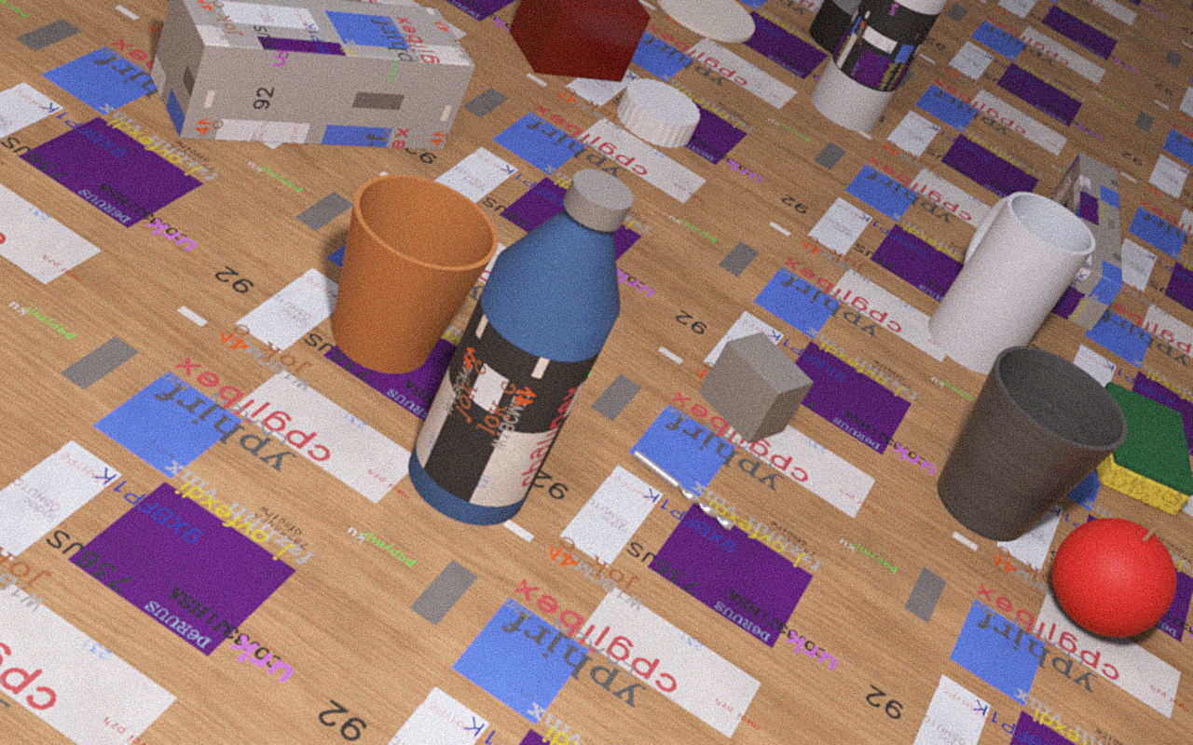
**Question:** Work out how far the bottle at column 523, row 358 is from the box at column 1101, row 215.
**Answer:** 699 millimetres

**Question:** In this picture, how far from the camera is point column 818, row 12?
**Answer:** 1495 millimetres

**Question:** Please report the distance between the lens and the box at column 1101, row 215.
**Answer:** 1335 millimetres

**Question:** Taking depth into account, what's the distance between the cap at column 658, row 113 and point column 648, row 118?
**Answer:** 11 millimetres

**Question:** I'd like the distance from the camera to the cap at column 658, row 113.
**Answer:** 1239 millimetres

